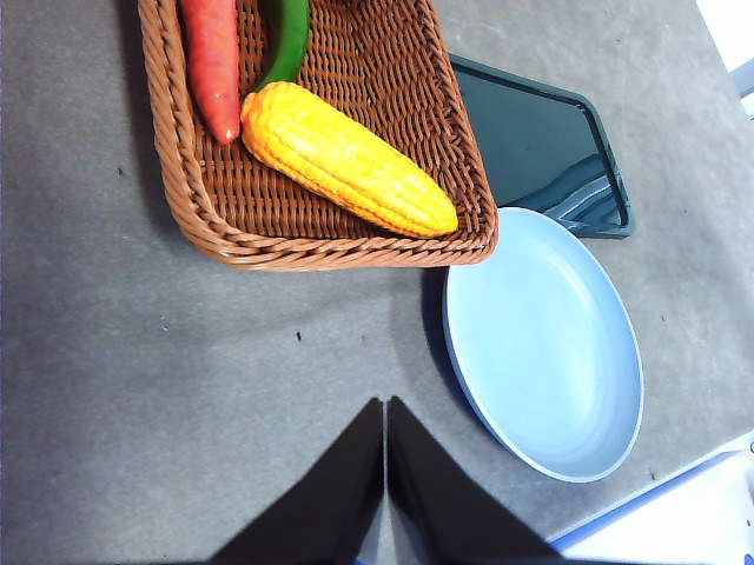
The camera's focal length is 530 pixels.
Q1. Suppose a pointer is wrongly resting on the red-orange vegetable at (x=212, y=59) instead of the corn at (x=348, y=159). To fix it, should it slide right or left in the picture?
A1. right

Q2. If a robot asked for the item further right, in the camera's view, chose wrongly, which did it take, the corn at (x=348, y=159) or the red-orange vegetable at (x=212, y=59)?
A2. the red-orange vegetable

